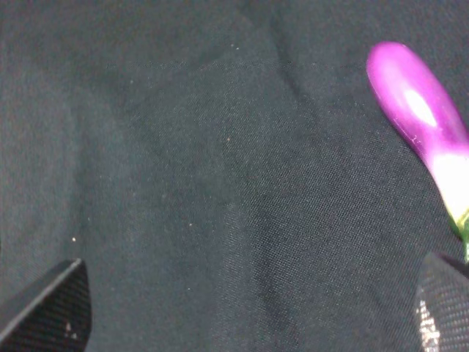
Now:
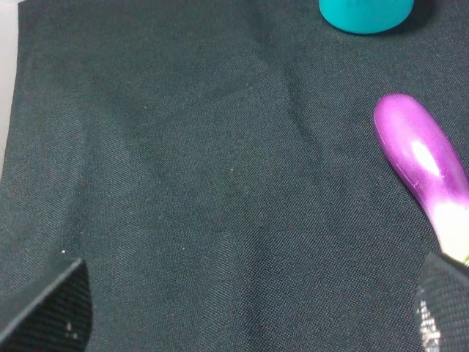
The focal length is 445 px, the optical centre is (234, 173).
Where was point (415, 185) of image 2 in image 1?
[413, 140]
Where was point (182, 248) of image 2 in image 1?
[190, 224]
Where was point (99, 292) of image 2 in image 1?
[115, 276]
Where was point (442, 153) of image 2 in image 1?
[439, 104]
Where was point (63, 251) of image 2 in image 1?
[73, 239]
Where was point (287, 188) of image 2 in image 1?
[286, 152]
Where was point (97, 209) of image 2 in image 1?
[99, 194]
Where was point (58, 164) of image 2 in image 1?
[53, 152]
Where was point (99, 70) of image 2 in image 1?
[77, 45]
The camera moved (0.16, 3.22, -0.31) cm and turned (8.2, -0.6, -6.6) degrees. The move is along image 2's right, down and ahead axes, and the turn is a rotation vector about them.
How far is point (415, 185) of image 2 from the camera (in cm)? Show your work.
Match in image 1: (413, 140)
Lens distortion: small
Corrected for the turn = (413, 140) rotated by (-8.2, 0.6, 6.6) degrees = (418, 225)
Shift in y = 225 - 185 = 40 px
Pixels from centre = 225 - 173 = 52 px
Depth = (focal length * move down - pixels from centre * move ahead) / shift = (445 * 3.22 - 52 * (-0.31)) / 40 = (1432.9 - (-16.12)) / 40 = 1449.02 / 40 = 36.2 cm
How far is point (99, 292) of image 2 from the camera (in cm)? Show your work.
Match in image 1: (115, 276)
Lens distortion: small
Corrected for the turn = (115, 276) rotated by (-8.2, 0.6, 6.6) degrees = (100, 330)
Shift in y = 330 - 292 = 38 px
Pixels from centre = 330 - 173 = 157 px
Depth = (focal length * move down - pixels from centre * move ahead) / shift = (445 * 3.22 - 157 * (-0.31)) / 38 = (1432.9 - (-48.67)) / 38 = 1481.57 / 38 = 39.0 cm
